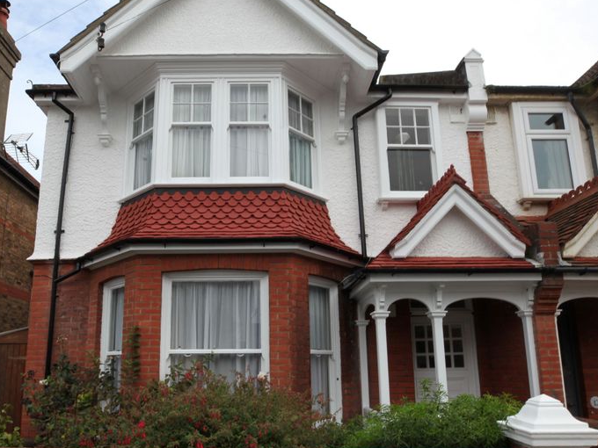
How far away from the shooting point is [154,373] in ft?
21.0

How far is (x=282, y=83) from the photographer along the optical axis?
27.9ft

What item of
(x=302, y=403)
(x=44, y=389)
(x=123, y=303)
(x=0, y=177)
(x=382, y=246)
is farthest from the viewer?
(x=0, y=177)

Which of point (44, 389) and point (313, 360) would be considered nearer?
point (44, 389)

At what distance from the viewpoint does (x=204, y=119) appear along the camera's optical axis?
8277mm

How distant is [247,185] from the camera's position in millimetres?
7828

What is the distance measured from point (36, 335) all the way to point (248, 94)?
5.50 metres

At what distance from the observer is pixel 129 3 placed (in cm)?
827

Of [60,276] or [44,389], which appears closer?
[44,389]

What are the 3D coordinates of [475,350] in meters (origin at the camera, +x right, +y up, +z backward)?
(3.05, -2.25, -8.60)

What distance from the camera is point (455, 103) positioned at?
32.2ft

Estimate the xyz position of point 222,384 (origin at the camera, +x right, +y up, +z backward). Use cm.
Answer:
(-71, -146, -421)

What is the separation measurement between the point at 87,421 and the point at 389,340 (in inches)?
211

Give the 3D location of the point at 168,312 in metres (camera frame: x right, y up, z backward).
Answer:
(-1.93, -1.30, -6.82)

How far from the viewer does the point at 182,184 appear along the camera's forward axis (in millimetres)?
7753

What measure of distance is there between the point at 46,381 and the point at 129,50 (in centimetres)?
552

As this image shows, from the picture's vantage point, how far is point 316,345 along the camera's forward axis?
743 centimetres

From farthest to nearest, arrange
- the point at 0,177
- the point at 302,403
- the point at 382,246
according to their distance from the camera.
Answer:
the point at 0,177, the point at 382,246, the point at 302,403

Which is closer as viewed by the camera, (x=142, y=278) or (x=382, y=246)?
(x=142, y=278)

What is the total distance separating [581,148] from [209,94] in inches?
285

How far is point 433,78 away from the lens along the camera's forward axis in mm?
10573

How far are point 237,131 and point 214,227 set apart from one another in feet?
6.39

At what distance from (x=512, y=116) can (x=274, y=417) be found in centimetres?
845
